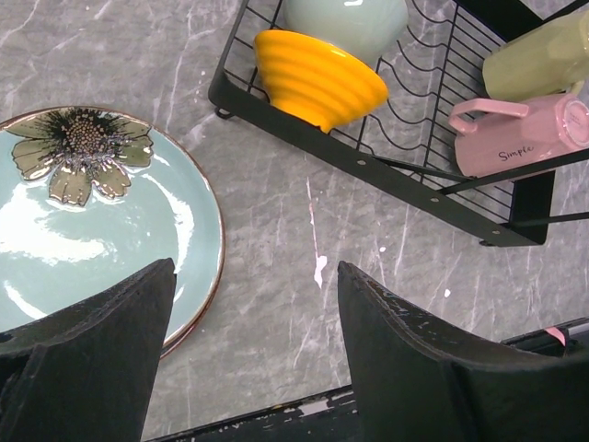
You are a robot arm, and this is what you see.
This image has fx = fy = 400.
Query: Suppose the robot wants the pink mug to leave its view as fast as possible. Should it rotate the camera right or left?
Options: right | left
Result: left
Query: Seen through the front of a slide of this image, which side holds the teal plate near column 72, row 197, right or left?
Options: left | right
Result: left
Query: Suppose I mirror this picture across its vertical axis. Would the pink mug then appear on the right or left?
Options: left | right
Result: left
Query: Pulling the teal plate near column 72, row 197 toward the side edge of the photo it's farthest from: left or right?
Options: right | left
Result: right
